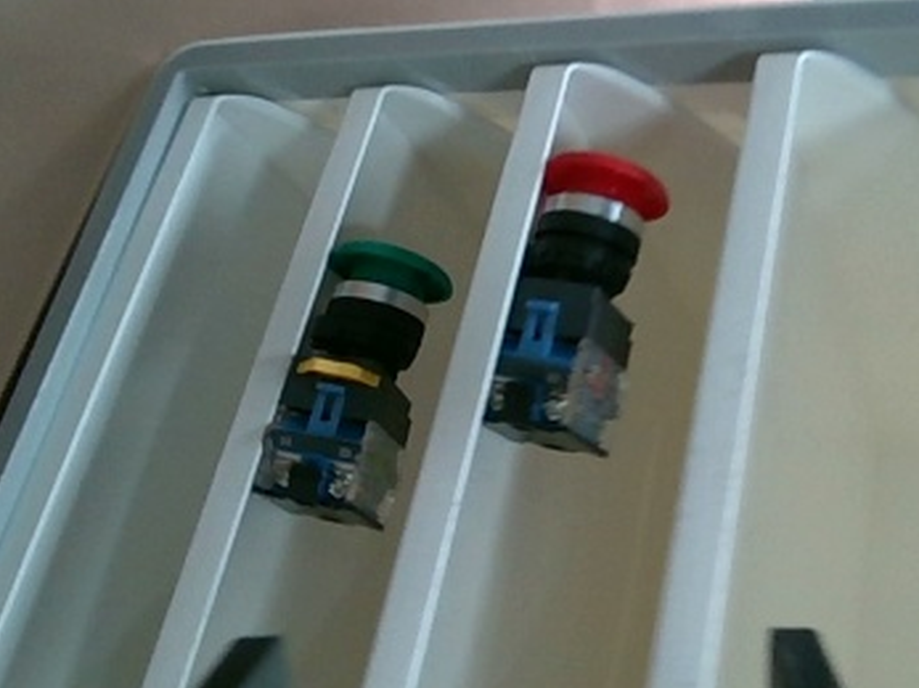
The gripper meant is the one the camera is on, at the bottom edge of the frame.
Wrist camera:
Fingers up or down in cam image for the red-capped button = Up
the red-capped button distance along gripper axis = 12 cm
